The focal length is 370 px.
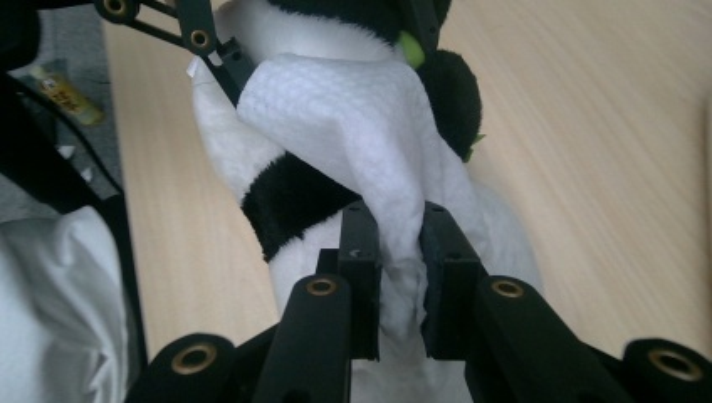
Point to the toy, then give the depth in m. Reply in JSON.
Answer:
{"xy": [294, 202], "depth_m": 0.122}

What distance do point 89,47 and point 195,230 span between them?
139.5 centimetres

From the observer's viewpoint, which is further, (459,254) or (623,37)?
(623,37)

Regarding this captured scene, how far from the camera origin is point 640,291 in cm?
22.4

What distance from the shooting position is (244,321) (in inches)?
9.06

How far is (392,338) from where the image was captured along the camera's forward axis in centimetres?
8.5

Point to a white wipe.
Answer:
[353,118]

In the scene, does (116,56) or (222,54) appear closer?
(222,54)

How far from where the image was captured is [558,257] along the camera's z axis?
0.235 m

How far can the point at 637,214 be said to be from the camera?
0.244 metres

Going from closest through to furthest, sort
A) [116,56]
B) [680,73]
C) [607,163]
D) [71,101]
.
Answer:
[607,163], [680,73], [116,56], [71,101]

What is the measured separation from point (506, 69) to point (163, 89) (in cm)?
28.6

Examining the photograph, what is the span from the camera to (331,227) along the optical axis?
114 mm

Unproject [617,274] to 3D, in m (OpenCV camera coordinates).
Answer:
(0.165, 0.046, 0.229)

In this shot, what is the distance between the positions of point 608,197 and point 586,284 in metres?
0.066

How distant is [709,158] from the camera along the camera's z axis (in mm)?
250

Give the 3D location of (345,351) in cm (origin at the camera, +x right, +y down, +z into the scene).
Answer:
(-0.2, 2.2, 5.3)

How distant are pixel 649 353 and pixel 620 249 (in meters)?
0.222

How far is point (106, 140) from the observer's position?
1.098 metres
